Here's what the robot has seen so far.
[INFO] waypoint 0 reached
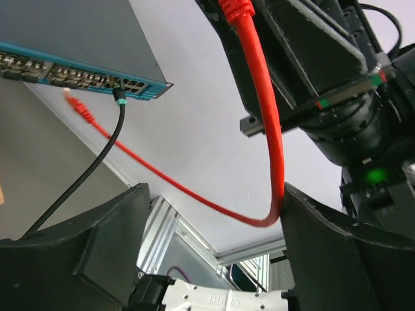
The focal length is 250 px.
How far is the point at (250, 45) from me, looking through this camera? ~8.9 cm
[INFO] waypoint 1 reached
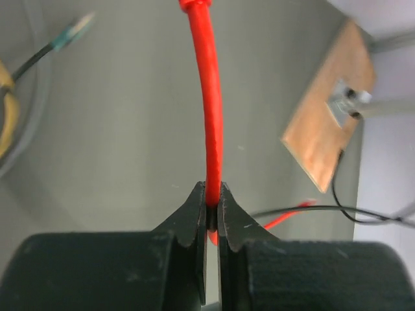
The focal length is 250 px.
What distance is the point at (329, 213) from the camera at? ~69.5 cm
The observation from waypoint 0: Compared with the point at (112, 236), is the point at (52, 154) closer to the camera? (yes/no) no
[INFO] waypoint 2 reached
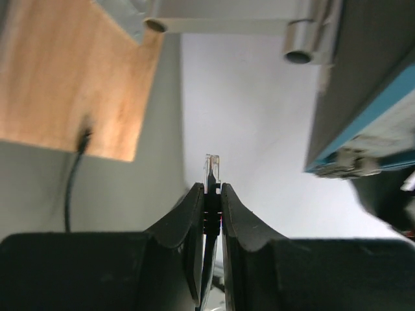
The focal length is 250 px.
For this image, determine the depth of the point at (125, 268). ~3.1 cm
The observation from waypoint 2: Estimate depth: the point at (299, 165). ~61.1 cm
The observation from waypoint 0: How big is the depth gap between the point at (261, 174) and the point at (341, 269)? ~55.2 cm
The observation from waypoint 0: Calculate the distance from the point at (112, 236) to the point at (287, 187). ~8.7 cm
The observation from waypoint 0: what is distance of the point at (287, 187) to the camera ~13.2 cm
